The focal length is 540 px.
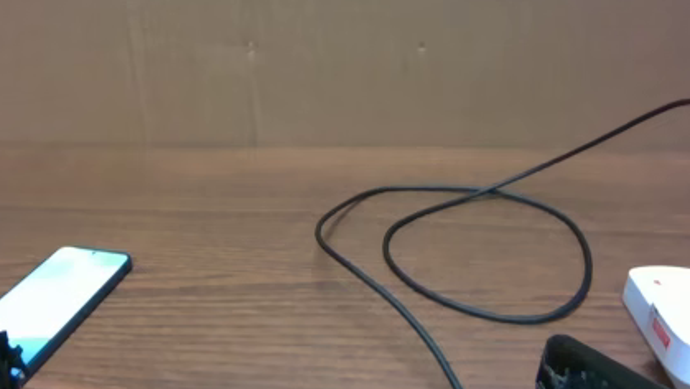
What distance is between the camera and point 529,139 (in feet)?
2.049

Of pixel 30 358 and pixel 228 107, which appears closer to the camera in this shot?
pixel 30 358

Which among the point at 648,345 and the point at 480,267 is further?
the point at 480,267

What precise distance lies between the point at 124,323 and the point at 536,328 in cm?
28.3

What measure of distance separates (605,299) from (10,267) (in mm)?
469

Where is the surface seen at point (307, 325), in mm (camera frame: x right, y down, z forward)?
(-27, 90, 374)

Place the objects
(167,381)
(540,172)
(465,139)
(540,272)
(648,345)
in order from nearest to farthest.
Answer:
(167,381), (648,345), (540,272), (540,172), (465,139)

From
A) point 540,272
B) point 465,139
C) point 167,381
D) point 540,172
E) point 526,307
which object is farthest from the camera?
point 465,139

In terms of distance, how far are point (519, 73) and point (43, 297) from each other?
0.508m

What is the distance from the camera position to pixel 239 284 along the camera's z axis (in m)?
0.414

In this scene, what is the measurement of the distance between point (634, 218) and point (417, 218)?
0.183 metres

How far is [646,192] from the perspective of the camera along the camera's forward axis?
0.532 meters

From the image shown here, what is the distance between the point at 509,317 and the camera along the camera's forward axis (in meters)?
0.378

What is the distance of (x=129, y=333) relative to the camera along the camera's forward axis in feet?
1.201

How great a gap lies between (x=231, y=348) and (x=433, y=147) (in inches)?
14.34

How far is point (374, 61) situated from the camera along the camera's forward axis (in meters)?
0.598

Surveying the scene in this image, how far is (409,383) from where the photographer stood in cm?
33.2

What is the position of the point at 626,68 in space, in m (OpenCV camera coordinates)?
(0.288, -0.131, 0.581)

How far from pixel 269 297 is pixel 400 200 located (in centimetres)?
18.2

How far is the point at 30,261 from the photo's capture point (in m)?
0.442

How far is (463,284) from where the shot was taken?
41.4 cm

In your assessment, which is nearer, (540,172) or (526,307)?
(526,307)

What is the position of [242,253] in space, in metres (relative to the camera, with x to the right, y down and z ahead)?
(-0.088, 0.049, 0.451)
